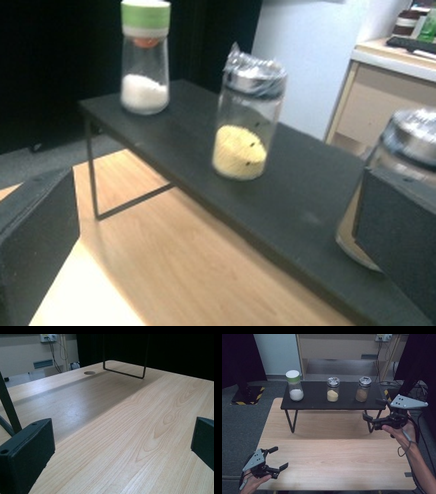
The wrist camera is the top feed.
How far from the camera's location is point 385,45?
1630mm

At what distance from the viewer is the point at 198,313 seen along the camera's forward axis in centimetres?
44.9

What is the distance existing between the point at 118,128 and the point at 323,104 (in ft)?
5.310

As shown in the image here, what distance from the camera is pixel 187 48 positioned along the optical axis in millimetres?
1517

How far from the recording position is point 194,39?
1.488 meters

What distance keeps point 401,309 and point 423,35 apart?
1960mm

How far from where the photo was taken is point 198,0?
4.602 feet

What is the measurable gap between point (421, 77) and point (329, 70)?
45.6cm

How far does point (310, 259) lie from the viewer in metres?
0.233

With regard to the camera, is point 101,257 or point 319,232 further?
point 101,257

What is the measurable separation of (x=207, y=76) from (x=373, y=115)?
842mm

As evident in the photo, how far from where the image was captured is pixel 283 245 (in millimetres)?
242

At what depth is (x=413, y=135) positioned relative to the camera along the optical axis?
7.89 inches

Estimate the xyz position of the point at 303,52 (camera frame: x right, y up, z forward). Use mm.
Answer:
(469, 618, 1813)

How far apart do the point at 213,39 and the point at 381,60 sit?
0.793m

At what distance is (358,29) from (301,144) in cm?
146.1

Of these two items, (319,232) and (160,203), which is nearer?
(319,232)

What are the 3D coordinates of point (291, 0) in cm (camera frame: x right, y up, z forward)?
(40.0, 90.0, 177.9)

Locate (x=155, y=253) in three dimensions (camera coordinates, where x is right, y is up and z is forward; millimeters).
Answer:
(-108, -154, 533)

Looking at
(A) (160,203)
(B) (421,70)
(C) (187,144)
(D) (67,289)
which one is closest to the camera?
(C) (187,144)

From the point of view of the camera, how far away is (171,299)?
46.2 centimetres

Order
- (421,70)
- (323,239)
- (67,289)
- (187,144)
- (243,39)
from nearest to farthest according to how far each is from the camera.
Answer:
(323,239) → (187,144) → (67,289) → (421,70) → (243,39)

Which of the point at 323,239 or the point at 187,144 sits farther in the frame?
the point at 187,144
